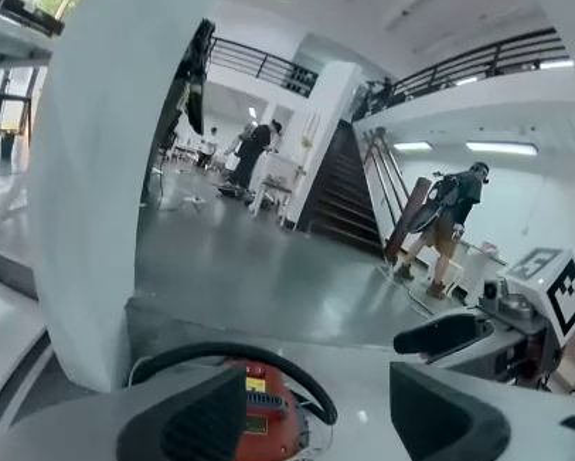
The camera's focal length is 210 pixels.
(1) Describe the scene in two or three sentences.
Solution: A wide-angle view looks past dark gripper fingers into a large white-walled room with a grey floor. A red machine with a black hose sits close by, and a dark staircase rises in the background near railed upper levels. A person wearing shorts and a backpack stands to the right of the stairs, with other people farther back on the left.
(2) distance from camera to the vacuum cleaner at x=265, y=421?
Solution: 0.30 metres
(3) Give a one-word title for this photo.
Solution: Workshop
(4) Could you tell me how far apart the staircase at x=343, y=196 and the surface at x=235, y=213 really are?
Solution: 1.78 metres
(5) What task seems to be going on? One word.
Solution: Unclear
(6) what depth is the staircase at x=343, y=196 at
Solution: 3.31 metres
